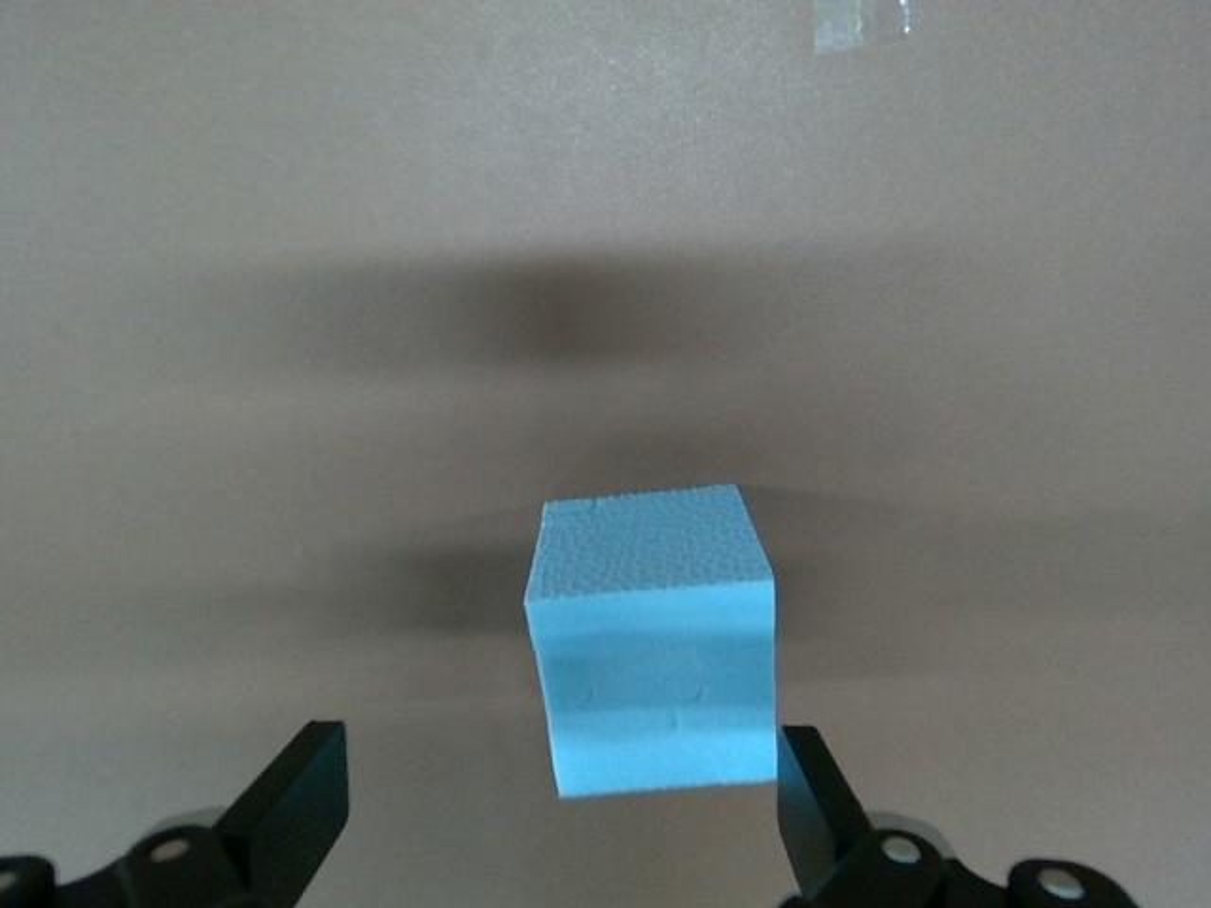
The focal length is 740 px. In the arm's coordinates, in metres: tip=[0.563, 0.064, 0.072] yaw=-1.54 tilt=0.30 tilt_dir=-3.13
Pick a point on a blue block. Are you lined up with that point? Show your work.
Blue block: pixel (657, 640)
Going straight down, the gripper lands at: (569, 685)
Gap right in the picture ≈ 0.021 m
Gap up in the picture ≈ 0.012 m
Picture right, in the arm's axes = (cos(yaw), sin(yaw)) = (cos(-1.54), sin(-1.54)) = (0.031, -1.000)
Picture up, in the arm's axes = (-sin(yaw), cos(yaw)) = (1.000, 0.031)
Move = gap right × picture right + gap up × picture up = 0.021 × (0.031, -1.000) + 0.012 × (1.000, 0.031) = (0.013, -0.021) m
Target = tip + move = (0.563, 0.064) + (0.013, -0.021) = (0.576, 0.043) m
Length of the move = √(0.013² + (-0.021)²) = 0.025 m
Lined up (within 0.02 m)? 0.025 ≥ 0.02, so no
